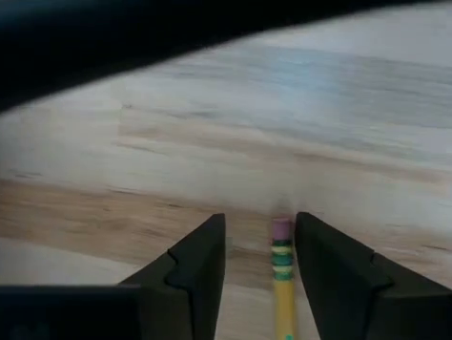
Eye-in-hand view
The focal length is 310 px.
Estimate the straight-line distance from the gripper tips to the yellow pencil seen at (282, 233).
0.7cm
